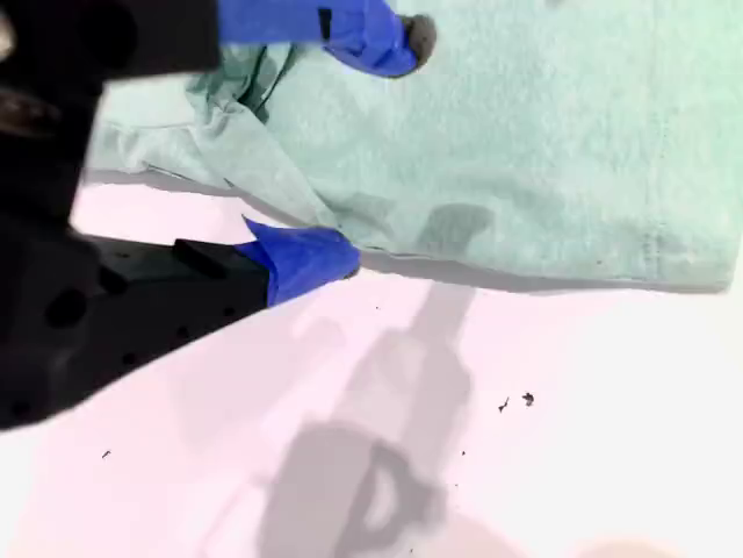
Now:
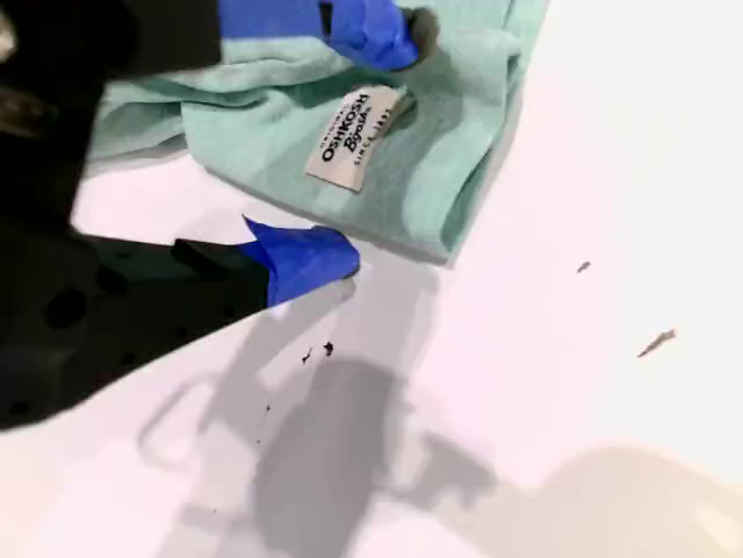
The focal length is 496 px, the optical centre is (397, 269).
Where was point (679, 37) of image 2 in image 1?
out of view
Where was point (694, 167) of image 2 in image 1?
out of view
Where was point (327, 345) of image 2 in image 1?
[527, 396]
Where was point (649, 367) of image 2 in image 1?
out of view
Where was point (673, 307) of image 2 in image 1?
out of view
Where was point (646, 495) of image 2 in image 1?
out of view
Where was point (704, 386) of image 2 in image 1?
out of view
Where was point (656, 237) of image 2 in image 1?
out of view
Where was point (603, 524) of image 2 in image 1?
out of view
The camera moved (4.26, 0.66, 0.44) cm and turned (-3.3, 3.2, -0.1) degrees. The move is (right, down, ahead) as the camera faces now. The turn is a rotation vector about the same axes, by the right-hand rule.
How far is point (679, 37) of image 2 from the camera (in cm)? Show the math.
In image 1: out of view, so can't triangulate
Depth ~ 10.4 cm
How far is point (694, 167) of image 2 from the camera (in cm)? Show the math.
In image 1: out of view, so can't triangulate
Depth ~ 9.7 cm
